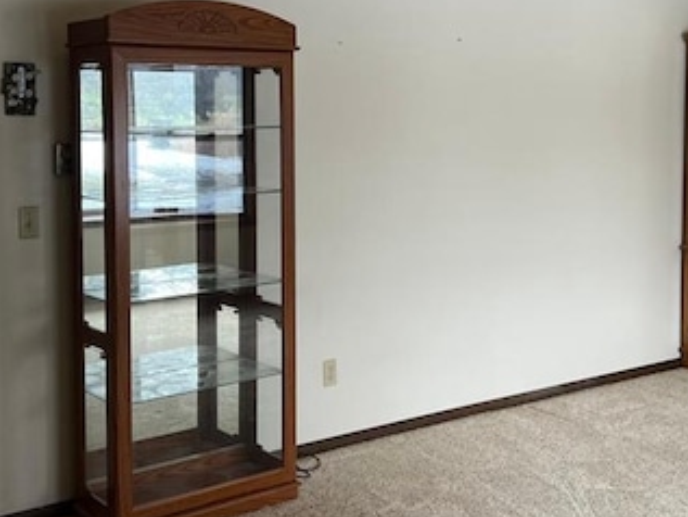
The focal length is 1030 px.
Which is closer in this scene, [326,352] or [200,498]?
[200,498]

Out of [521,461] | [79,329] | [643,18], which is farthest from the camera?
[643,18]

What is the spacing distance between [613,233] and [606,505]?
1898mm

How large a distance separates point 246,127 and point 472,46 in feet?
4.35

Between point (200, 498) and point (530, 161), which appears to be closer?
point (200, 498)

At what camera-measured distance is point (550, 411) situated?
4.96 m

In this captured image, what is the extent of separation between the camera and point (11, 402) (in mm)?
3680

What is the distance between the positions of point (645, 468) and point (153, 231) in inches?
85.8

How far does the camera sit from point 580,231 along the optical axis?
5.25m

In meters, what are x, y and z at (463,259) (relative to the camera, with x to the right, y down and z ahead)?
(0.55, 0.00, 4.79)

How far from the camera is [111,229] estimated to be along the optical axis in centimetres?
343

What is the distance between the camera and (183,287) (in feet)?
12.5

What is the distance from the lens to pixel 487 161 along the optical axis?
481 centimetres

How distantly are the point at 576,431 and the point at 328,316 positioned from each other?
1256 mm

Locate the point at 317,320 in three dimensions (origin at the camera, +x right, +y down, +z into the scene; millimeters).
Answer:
(-108, 254, 4357)

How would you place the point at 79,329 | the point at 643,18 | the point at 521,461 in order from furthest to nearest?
the point at 643,18, the point at 521,461, the point at 79,329

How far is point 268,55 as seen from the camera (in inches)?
143

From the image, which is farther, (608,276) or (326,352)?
(608,276)

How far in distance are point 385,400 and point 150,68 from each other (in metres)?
1.91

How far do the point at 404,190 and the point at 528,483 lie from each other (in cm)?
133

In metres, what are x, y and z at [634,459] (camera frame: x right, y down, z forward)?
(1.20, 0.82, 4.33)

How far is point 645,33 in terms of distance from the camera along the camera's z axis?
5.35m

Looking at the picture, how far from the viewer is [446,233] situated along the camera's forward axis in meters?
4.71
